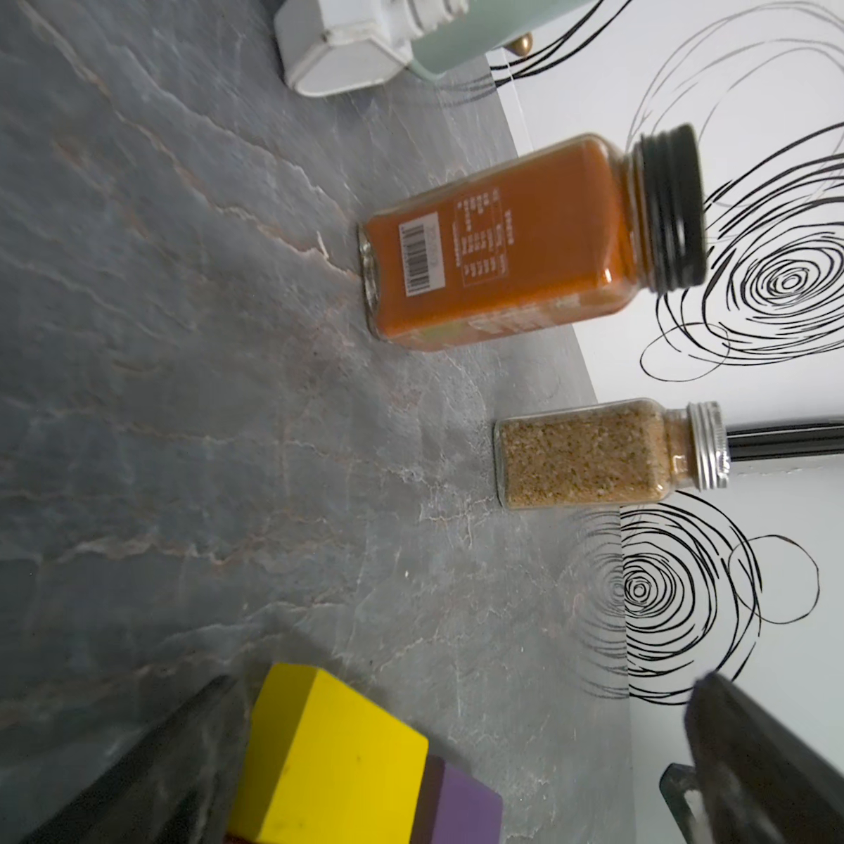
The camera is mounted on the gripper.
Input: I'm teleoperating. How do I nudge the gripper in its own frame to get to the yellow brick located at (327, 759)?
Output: left 1.2 inches, then down 0.9 inches, then forward 0.0 inches
